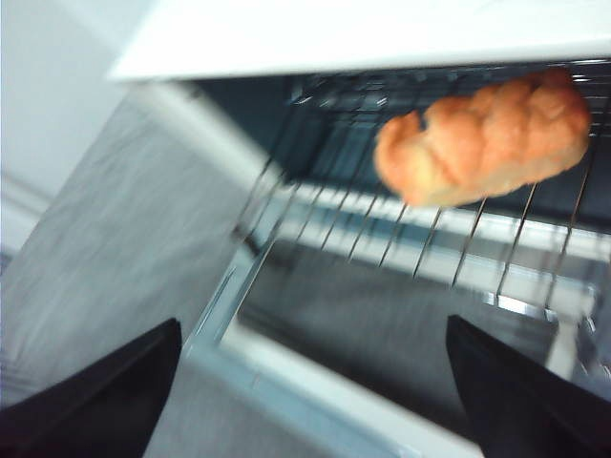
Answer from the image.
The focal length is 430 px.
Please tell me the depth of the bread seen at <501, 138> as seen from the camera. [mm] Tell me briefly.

In camera coordinates, the bread seen at <501, 138> has a depth of 205 mm.

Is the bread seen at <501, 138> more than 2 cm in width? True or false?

true

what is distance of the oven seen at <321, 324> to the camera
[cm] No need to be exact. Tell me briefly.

The oven seen at <321, 324> appears at a camera distance of 35 cm.

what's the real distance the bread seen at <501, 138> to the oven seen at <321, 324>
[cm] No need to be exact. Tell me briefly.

Between the bread seen at <501, 138> and the oven seen at <321, 324>, the distance is 21 cm.

